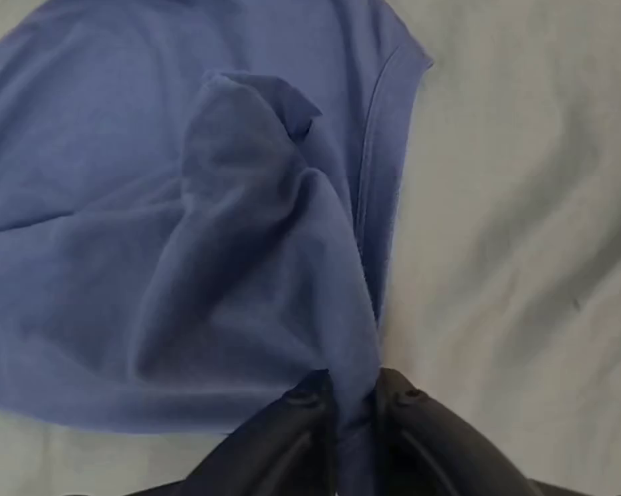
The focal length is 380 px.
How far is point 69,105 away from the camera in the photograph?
0.219m

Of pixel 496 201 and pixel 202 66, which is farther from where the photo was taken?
pixel 202 66

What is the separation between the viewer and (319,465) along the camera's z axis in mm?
80

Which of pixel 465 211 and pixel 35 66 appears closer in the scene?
pixel 465 211

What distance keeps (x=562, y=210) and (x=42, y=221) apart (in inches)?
11.13

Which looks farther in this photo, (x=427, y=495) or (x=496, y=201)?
(x=496, y=201)

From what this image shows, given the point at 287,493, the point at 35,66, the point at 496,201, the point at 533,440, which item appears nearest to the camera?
the point at 287,493

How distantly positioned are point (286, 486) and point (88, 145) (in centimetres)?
22.0

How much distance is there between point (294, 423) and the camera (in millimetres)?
78

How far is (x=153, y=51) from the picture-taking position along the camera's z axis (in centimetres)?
21.3

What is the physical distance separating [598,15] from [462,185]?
17.6 centimetres

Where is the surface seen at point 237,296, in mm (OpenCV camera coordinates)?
(-30, 20, 153)

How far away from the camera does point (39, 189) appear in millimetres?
203

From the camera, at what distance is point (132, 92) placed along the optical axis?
208mm

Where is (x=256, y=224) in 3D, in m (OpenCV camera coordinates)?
(-0.020, -0.009, 0.142)

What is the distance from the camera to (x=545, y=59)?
0.166 meters

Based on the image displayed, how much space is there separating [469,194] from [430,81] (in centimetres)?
6.5

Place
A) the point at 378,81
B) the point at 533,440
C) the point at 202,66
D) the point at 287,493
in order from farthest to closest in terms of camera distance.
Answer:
1. the point at 202,66
2. the point at 378,81
3. the point at 533,440
4. the point at 287,493

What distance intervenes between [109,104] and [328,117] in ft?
0.475

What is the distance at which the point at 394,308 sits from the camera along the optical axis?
0.478ft

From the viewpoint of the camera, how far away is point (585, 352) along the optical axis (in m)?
0.127

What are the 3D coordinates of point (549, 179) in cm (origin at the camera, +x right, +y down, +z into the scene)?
(10.9, -3.1, 14.9)

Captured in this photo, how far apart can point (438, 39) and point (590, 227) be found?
12.8 centimetres
